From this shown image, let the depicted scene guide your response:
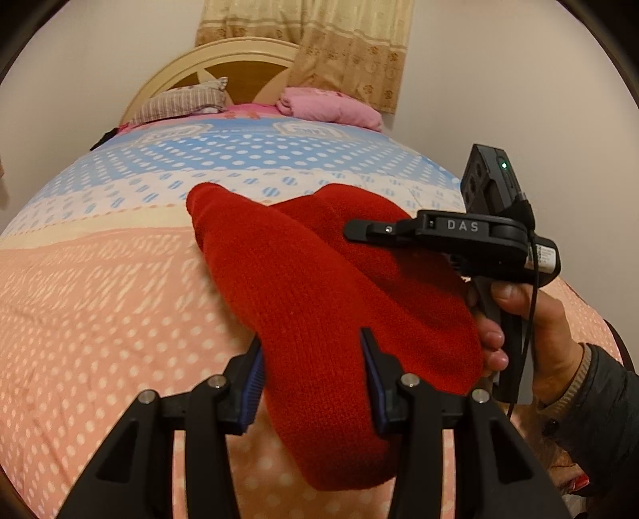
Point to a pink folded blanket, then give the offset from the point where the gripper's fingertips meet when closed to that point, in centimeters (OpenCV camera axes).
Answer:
(332,108), offset (10.6, -90.3, 94.1)

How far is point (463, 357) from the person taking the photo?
0.462ft

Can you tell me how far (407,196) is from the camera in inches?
19.43

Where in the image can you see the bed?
(99, 300)

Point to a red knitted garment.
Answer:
[319,295]

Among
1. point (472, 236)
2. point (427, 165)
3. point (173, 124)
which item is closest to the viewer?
point (472, 236)

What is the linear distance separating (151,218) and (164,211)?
0.082 feet

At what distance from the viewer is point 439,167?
81.6 centimetres

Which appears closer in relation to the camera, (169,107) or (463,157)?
(169,107)

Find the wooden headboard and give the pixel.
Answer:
(240, 64)

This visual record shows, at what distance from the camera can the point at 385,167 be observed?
2.073 feet

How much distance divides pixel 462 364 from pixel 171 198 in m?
0.445

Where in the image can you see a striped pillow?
[179,103]

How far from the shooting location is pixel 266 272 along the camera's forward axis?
0.405 ft

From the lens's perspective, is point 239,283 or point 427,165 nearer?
point 239,283

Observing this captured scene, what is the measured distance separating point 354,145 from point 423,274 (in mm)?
754

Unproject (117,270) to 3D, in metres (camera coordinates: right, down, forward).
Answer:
(-0.236, -0.004, 0.229)

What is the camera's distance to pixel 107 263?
0.234 metres

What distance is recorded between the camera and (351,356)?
95 millimetres

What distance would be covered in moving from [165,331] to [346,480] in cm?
19.1

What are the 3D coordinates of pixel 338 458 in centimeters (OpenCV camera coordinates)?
(1.0, 6.9, 7.3)

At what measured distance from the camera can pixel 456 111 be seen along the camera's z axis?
117.1 centimetres
